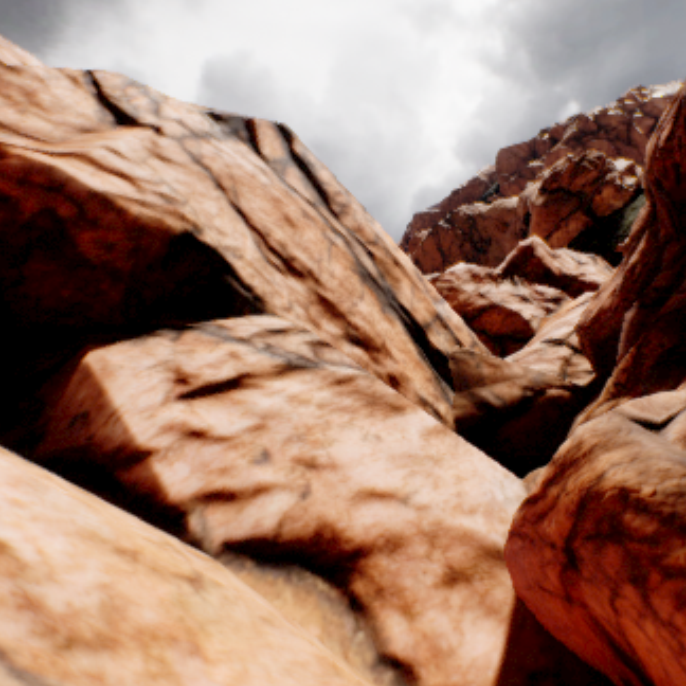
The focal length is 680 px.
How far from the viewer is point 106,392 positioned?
1012 cm

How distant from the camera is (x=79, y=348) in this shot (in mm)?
11241

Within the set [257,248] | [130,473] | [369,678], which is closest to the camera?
[369,678]

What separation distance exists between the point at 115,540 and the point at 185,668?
1.31 meters

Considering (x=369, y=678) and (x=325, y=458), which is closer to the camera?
(x=369, y=678)

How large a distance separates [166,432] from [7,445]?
277 cm

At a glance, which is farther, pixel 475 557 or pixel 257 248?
pixel 257 248

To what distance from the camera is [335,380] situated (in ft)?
35.5

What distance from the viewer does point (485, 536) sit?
7776 mm

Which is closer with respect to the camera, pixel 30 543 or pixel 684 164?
pixel 30 543

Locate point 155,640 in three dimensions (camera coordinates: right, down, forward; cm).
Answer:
(-105, 172, 411)

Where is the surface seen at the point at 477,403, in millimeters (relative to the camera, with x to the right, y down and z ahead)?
(3800, 1655, 18350)

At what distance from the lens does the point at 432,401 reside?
58.6ft

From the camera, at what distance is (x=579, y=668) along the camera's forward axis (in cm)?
607

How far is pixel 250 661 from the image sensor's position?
4.35 m

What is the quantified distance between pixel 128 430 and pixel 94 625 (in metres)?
5.72

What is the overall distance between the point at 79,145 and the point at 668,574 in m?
13.0

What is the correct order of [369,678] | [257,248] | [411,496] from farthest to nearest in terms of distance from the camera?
[257,248]
[411,496]
[369,678]

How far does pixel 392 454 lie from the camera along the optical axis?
30.0 ft

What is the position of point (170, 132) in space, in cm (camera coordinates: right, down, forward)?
(-380, -481, 1602)

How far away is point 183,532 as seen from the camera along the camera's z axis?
315 inches

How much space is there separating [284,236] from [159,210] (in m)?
4.36

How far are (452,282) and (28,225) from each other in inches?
1030
